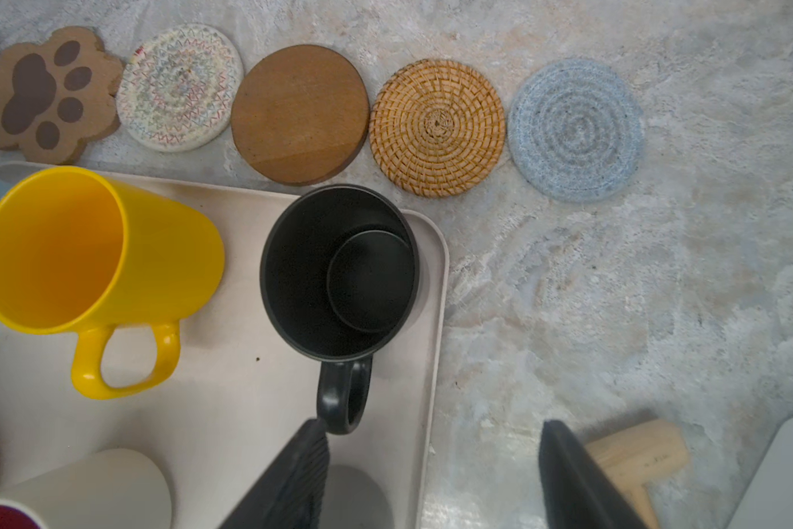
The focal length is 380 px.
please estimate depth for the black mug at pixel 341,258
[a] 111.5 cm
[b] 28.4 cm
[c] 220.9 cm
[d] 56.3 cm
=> [b]
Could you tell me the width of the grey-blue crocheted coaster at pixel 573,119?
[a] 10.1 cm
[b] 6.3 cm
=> [a]
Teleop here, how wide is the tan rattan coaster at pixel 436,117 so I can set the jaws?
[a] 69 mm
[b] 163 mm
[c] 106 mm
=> [c]
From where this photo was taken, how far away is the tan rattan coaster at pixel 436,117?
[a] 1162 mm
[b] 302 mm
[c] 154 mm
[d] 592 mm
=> [b]
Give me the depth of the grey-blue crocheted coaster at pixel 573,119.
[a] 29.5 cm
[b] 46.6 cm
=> [a]
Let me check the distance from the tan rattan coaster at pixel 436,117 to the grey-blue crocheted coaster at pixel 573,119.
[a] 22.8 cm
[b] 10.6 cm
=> [b]
